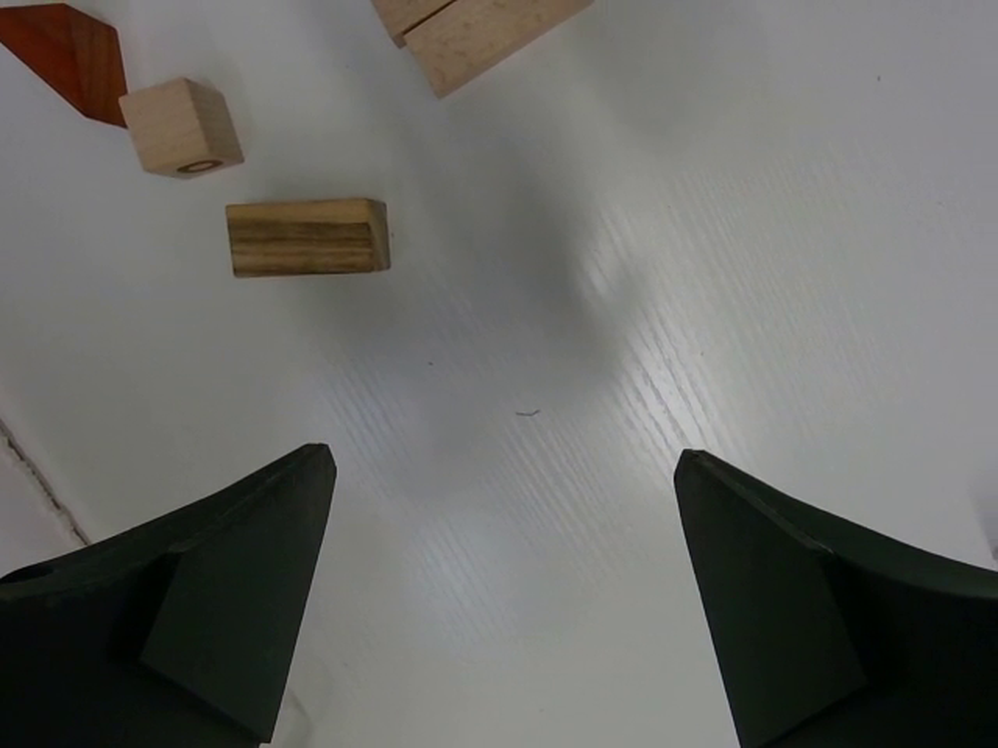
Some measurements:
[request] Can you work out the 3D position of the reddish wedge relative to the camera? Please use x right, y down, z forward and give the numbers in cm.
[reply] (-17.3, -12.8, 23.9)
